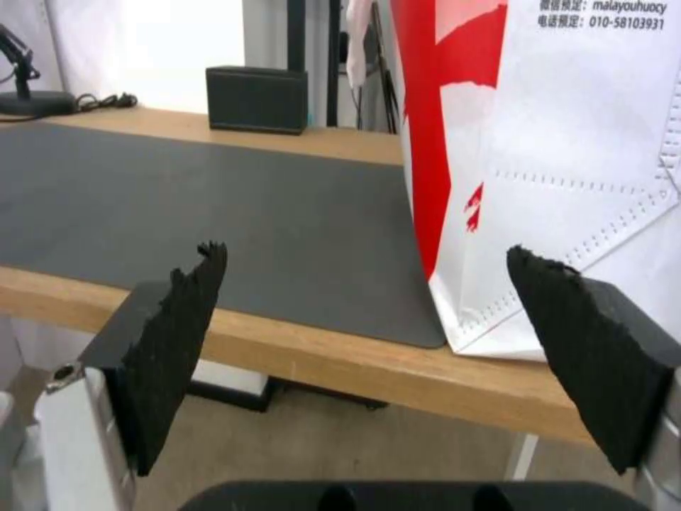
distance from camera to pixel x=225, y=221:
411 mm
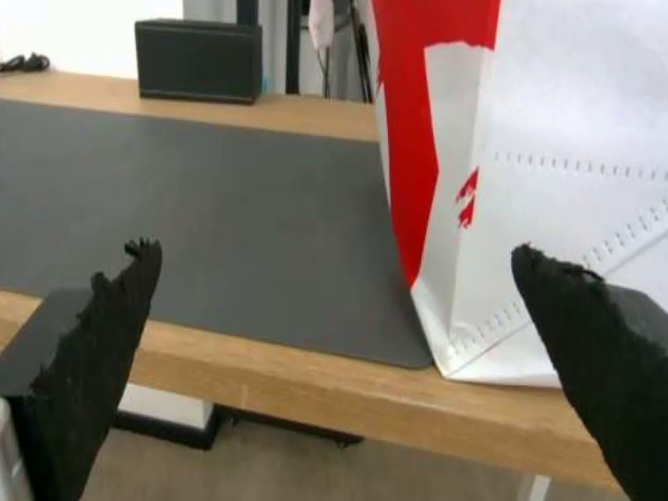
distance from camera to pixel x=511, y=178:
213 mm
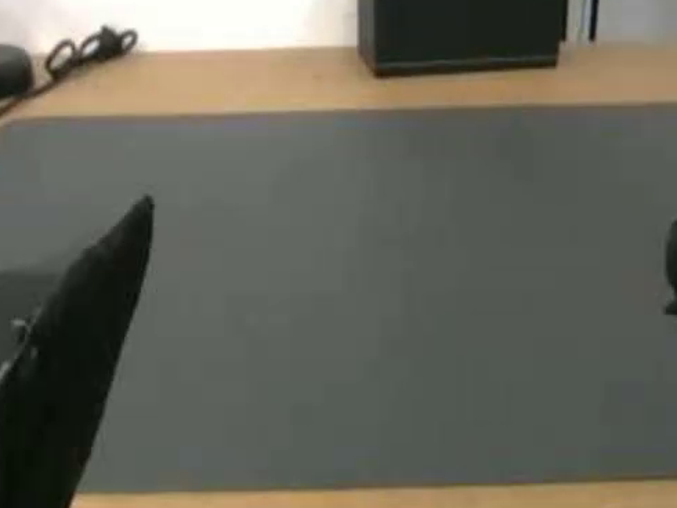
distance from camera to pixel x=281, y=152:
500 mm
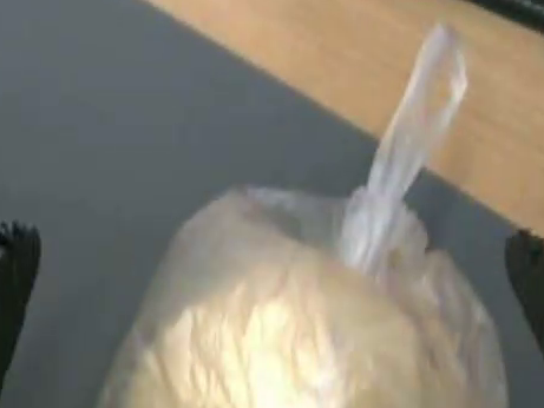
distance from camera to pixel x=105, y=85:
230 mm
